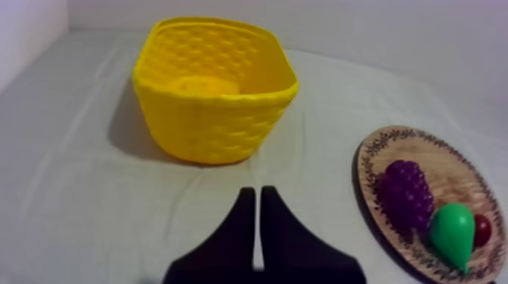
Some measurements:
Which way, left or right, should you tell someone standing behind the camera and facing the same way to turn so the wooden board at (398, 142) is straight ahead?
right
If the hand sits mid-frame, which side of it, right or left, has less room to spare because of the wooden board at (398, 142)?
right
